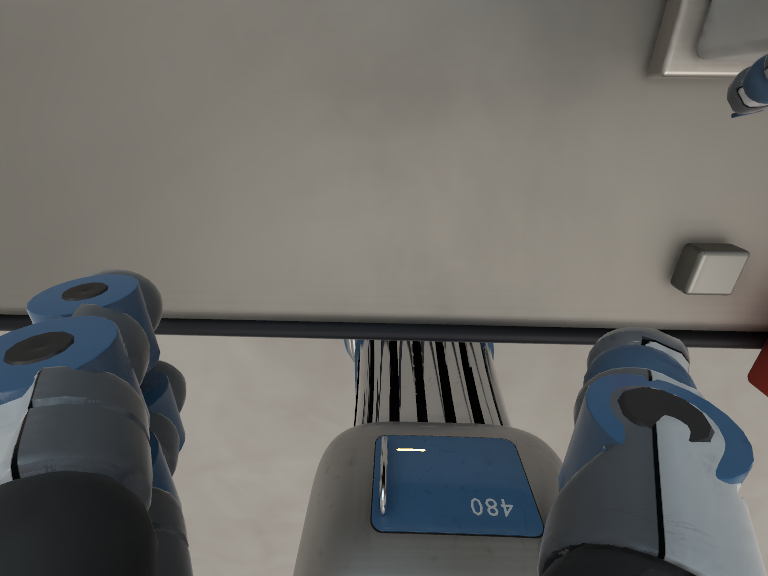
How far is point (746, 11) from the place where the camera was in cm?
22.6

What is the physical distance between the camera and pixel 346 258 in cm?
37.0

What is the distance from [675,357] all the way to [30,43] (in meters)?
0.457

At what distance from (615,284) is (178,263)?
43.7 cm

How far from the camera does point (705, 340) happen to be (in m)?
0.401

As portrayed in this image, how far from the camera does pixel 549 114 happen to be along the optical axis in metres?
0.309

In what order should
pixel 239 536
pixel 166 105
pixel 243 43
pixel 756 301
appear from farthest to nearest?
1. pixel 239 536
2. pixel 756 301
3. pixel 166 105
4. pixel 243 43

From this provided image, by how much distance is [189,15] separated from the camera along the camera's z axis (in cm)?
28.5

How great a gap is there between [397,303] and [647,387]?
0.315m

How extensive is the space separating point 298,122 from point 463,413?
1.583 feet

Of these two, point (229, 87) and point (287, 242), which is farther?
point (287, 242)

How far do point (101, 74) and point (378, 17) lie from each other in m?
0.228

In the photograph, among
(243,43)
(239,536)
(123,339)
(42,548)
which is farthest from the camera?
(239,536)

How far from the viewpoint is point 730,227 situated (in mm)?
346

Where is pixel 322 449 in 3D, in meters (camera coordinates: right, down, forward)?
(-0.278, 0.731, 1.701)

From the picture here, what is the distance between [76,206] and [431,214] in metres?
0.334

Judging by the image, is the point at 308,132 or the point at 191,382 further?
the point at 191,382

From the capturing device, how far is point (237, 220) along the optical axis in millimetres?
356

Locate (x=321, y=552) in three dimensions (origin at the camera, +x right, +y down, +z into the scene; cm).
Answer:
(-6.4, 27.1, 38.5)

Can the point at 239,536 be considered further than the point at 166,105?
Yes

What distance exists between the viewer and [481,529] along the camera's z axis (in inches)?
15.40

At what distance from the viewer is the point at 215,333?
41.4cm

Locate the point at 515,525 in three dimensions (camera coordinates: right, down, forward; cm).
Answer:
(13.8, 25.0, 39.6)
